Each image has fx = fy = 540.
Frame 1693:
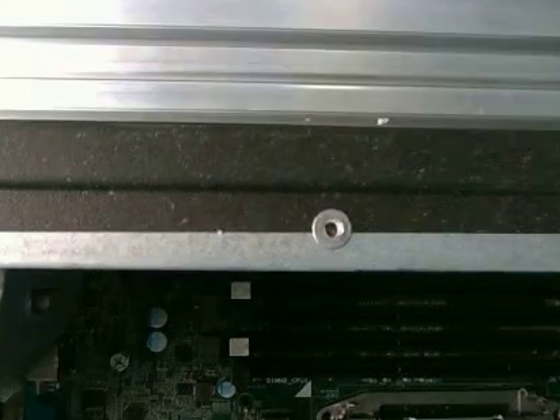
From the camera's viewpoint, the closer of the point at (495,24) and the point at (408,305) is the point at (408,305).
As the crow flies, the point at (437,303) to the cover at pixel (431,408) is 4.1cm.
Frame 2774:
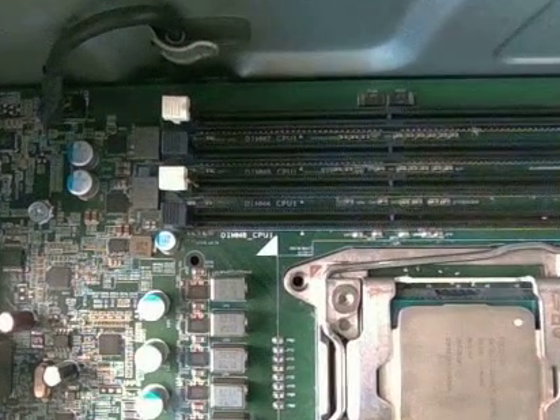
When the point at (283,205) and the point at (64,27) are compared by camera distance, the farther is the point at (283,205).
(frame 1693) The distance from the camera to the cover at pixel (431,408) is 21.6cm.
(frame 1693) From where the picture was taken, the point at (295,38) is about 25.3cm away.
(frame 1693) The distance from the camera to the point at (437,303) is 22.2cm.
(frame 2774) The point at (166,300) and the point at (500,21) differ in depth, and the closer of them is the point at (500,21).
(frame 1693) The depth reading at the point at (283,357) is 21.1cm.
